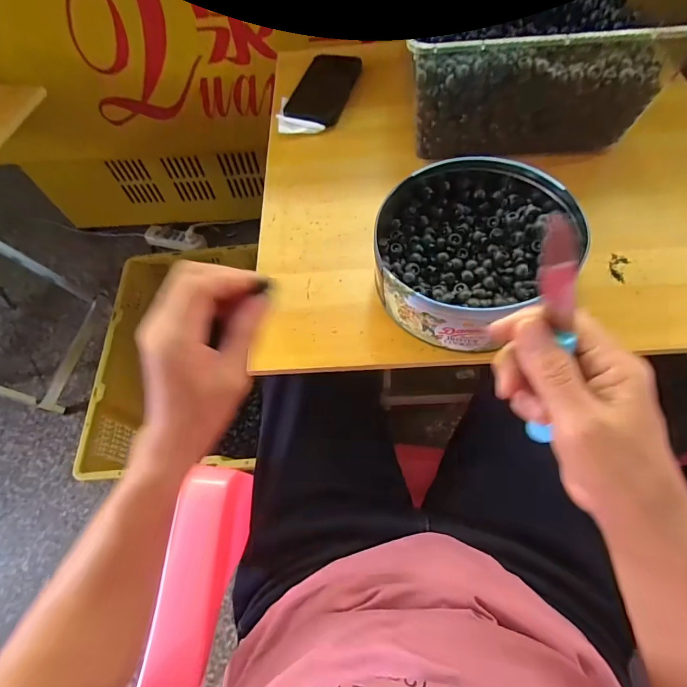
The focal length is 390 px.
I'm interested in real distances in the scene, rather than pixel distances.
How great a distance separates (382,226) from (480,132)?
0.598 ft

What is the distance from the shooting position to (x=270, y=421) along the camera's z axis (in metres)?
0.47

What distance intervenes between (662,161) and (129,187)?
1.18 m

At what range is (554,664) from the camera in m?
0.27

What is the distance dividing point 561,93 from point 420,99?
14.9 cm

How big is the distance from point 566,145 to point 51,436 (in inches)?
45.95

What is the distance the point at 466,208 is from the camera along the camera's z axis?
421 millimetres

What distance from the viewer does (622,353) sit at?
215 mm

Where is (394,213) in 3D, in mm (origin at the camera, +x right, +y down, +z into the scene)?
(55, -142, 428)

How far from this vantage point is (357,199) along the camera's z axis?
0.49m

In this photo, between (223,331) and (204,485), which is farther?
(204,485)

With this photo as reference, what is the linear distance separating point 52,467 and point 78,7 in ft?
2.97

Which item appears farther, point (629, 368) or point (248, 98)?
point (248, 98)

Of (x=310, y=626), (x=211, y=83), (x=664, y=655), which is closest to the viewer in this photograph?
(x=664, y=655)

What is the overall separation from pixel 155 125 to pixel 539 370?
1055 millimetres

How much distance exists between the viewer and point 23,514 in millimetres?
841

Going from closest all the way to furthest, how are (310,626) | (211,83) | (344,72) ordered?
(310,626) → (344,72) → (211,83)

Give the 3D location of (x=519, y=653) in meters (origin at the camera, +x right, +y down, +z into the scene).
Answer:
(0.120, 0.210, 0.265)

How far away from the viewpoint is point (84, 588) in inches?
10.10

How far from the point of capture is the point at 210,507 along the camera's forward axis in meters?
0.37

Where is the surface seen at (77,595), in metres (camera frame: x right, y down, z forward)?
(-0.174, 0.165, 0.256)

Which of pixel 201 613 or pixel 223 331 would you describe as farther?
pixel 201 613

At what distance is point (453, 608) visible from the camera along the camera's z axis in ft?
0.99
